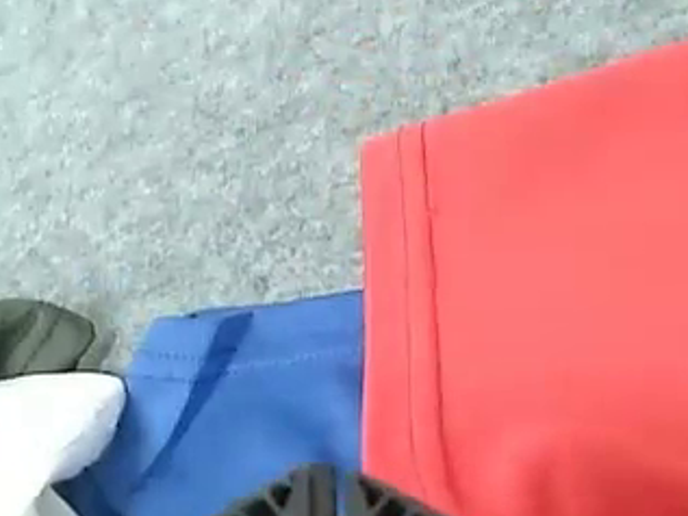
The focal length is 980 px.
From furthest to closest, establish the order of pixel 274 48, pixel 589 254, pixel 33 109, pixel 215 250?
pixel 33 109, pixel 274 48, pixel 215 250, pixel 589 254

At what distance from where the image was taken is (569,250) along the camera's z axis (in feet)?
0.765

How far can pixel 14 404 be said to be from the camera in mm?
266

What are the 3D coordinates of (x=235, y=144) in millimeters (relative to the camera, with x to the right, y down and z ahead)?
(-36, -37, 329)

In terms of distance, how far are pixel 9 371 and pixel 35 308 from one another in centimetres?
1.9

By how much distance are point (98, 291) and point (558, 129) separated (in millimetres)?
154

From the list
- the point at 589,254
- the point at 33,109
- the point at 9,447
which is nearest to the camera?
the point at 589,254

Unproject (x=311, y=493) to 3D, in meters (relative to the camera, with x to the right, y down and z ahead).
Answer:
(-0.004, 0.030, 0.123)

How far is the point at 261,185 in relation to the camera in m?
0.313

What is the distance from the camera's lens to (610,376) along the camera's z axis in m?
0.208

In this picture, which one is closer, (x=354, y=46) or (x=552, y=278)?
(x=552, y=278)

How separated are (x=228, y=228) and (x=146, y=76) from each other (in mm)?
94

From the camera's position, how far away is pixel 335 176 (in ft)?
0.989

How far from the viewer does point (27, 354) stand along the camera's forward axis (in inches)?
10.97

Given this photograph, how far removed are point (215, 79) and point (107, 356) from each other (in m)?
0.111

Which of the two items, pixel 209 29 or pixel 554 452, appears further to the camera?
pixel 209 29

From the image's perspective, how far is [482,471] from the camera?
20.3cm

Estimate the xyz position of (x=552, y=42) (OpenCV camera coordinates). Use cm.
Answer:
(6.2, -6.4, 29.2)

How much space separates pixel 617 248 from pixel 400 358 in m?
0.058

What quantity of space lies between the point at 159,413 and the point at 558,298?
112 mm

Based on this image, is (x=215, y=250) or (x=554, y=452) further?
(x=215, y=250)

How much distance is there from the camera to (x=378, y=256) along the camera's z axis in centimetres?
25.6

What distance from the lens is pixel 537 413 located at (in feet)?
0.686
